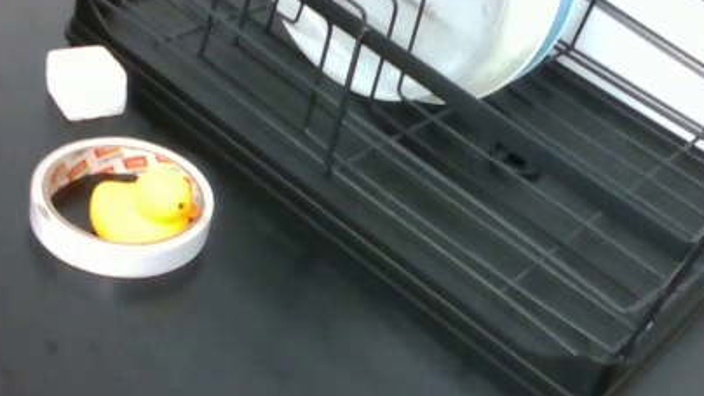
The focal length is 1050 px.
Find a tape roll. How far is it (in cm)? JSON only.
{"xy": [108, 156], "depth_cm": 58.4}
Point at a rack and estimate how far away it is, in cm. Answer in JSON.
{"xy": [565, 213], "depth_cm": 67.8}
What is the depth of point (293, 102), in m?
0.68
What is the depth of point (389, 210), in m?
0.60
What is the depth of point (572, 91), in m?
0.80
